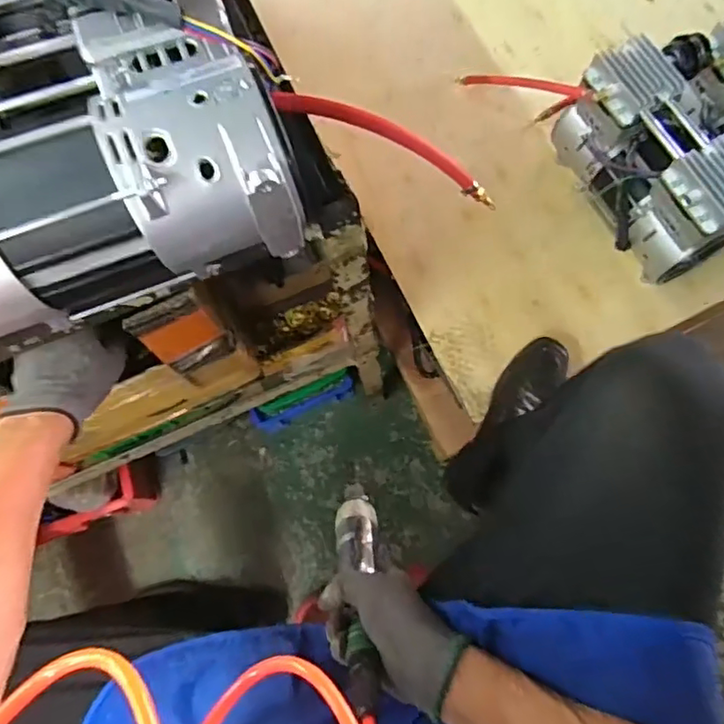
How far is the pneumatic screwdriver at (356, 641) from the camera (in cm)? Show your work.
Opposite edges: (356, 483), (362, 723)
Physical span across the view ≈ 22.2 cm
Span in the image = √((362 − 356)² + (723 − 483)²) = 240 px
Focal length ≈ 570 px
Depth = focal length × physical span ÷ span in the image = 570 × 22.2 ÷ 240 = 52.7 cm
